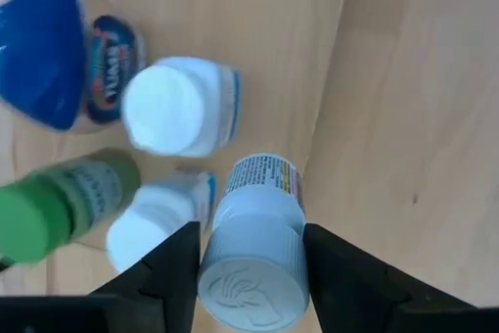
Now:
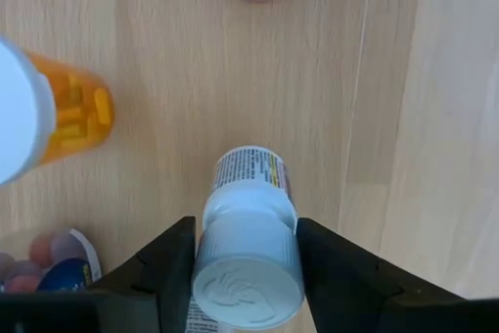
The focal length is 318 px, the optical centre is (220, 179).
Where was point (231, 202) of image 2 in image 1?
moved
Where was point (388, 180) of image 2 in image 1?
[398, 21]
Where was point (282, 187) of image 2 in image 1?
moved
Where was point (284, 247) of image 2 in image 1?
moved
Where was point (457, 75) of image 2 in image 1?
out of view
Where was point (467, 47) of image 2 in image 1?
out of view
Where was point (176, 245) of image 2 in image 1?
on the gripper
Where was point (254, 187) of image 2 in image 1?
moved
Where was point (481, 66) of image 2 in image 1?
out of view
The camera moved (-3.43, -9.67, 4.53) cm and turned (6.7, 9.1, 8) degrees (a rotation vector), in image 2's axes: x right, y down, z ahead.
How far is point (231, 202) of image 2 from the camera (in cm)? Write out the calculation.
Match in image 1: it moved, so can't triangulate
Estimated depth: about 10.8 cm
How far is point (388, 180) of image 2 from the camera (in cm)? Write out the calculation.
Match in image 1: (398, 21)
Lens distortion: small
With the camera's turn undone = (398, 21) rotated by (-6.7, -9.1, -8) degrees = (312, 56)
Disparity in y = 56 - 180 = -124 px
Pixels from centre = 56 - 179 = -123 px
Depth = (focal length * move down - pixels from centre * move ahead) / disparity = (318 * (-9.67) - (-123) * 4.53) / (-124) = (-3075.06 - (-557.19)) / (-124) = -2517.87 / (-124) = 20.3 cm
